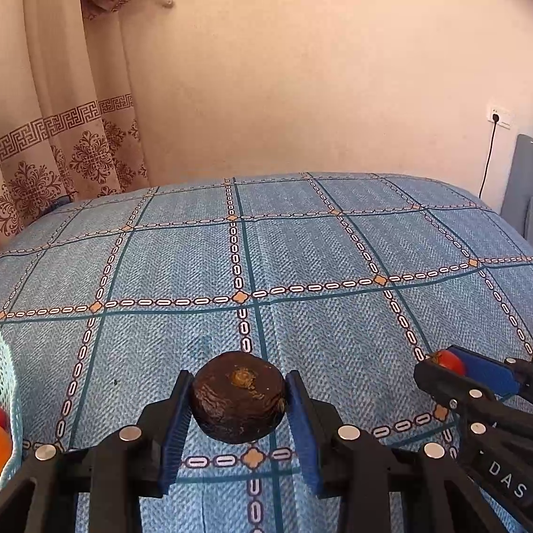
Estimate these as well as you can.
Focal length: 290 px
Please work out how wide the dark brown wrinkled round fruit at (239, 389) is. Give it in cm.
Looks like 3.5 cm.
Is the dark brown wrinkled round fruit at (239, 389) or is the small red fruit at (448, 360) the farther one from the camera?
The small red fruit is more distant.
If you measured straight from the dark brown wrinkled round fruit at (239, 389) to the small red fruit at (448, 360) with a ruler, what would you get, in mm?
~123 mm
